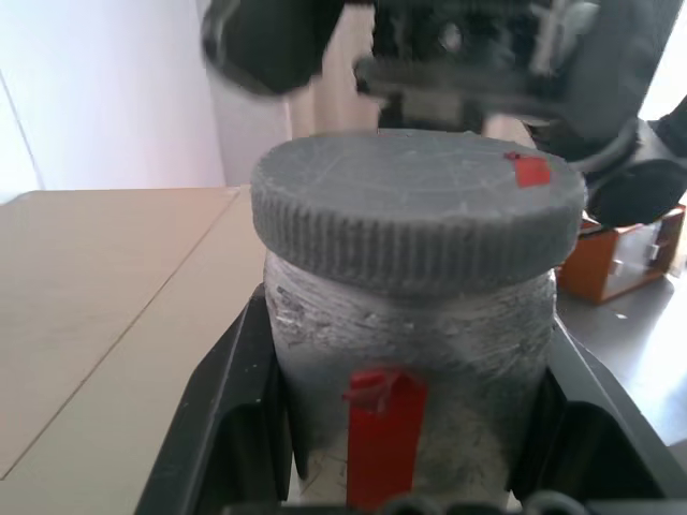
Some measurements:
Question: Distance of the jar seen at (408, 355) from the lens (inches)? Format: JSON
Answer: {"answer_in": 2}

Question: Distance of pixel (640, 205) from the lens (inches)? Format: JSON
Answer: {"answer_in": 11}

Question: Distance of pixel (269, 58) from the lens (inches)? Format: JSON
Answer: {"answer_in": 4}

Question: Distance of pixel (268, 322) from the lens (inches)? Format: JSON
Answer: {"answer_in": 3}

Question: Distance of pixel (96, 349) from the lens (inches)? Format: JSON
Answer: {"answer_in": 14}

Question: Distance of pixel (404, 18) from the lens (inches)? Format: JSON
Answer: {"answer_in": 4}

